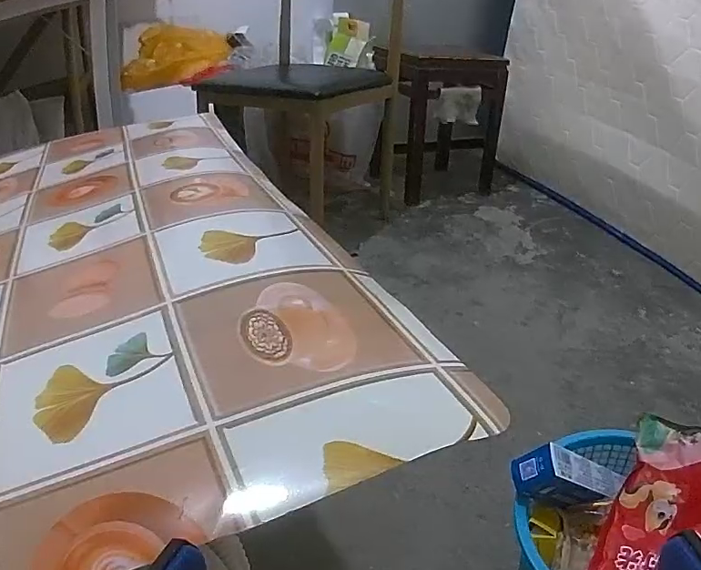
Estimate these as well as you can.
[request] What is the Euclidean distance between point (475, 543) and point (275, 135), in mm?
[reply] 1326 mm
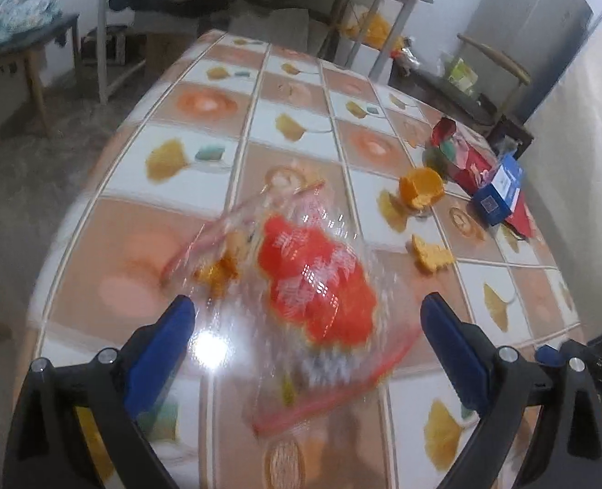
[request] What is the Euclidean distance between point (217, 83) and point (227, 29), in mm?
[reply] 979 mm
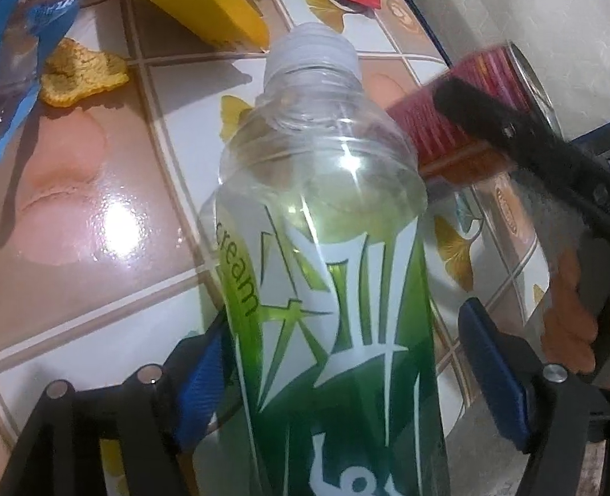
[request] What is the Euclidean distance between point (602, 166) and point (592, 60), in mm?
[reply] 1423 mm
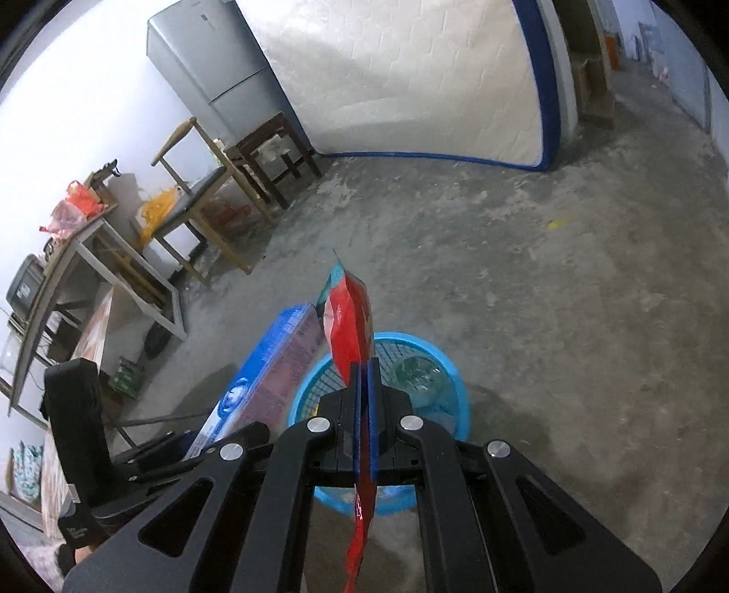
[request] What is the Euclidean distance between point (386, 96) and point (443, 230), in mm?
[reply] 681 mm
